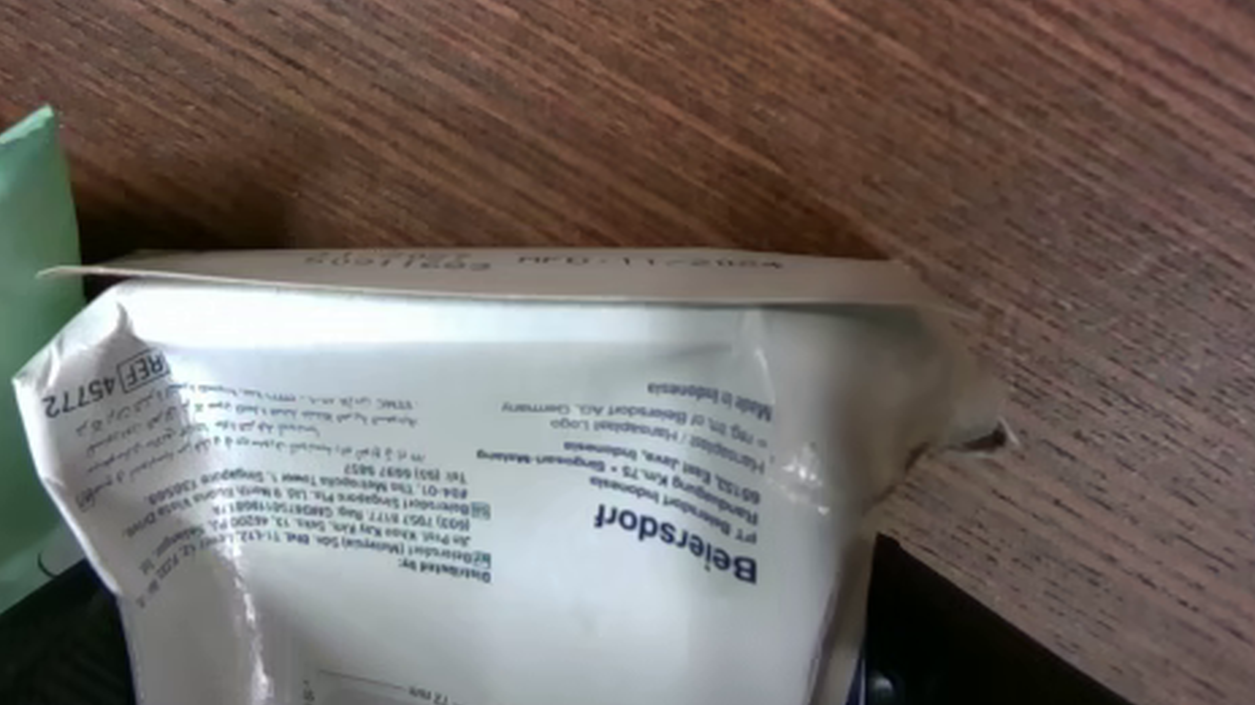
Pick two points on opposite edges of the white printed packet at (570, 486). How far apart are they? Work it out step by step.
True size: about 6.7 cm
Opposite edges: (47, 486), (893, 486)
Size in the image = 893 - 47 = 846 px
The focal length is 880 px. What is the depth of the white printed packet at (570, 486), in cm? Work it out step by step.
Distance from the camera = focal length * true size / size in the image = 880 * 6.7 / 846 = 7.0 cm
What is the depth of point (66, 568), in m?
0.08
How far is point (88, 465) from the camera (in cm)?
7.1
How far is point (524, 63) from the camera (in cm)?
8.7
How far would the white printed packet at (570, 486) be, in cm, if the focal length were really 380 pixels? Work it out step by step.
Distance from the camera = focal length * true size / size in the image = 380 * 6.7 / 846 = 3.0 cm
